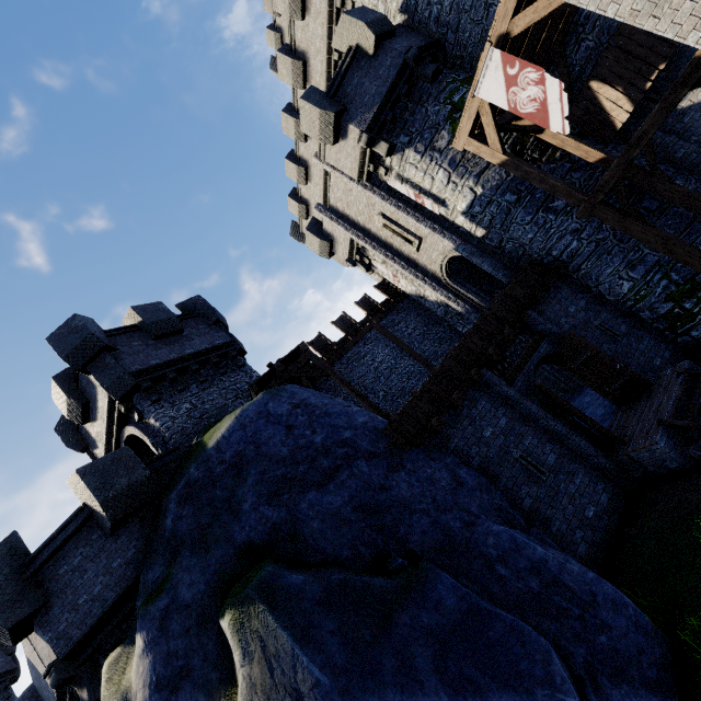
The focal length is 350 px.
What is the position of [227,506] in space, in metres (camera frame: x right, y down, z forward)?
(-3.03, 3.84, 8.62)

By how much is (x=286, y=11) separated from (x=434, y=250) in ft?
46.1

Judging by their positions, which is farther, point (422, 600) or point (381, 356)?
point (381, 356)

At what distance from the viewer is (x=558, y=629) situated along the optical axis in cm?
574

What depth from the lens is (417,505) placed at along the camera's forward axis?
764cm

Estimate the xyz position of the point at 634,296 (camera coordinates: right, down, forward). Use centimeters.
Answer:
(967, -184, 1192)

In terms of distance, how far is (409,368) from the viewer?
18516 mm

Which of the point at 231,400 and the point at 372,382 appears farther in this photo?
the point at 372,382

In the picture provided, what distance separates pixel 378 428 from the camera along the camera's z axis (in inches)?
385

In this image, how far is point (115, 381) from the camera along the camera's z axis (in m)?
12.4

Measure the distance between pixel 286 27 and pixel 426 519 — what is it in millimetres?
42234

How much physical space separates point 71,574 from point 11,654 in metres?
22.7

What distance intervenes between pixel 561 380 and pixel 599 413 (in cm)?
430

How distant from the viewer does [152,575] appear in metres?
8.10

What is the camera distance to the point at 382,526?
7.39 m

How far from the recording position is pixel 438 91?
13.7 meters

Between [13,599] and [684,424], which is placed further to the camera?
[13,599]

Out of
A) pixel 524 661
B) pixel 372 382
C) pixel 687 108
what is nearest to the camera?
pixel 524 661

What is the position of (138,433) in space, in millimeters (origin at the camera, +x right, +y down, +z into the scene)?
(-7700, 3005, 12734)

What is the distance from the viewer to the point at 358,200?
58.2ft

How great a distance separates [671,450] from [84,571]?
48.4 feet

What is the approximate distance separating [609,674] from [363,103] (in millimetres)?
17993

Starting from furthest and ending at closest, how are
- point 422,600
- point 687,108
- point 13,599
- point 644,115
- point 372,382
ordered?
point 372,382, point 644,115, point 687,108, point 13,599, point 422,600
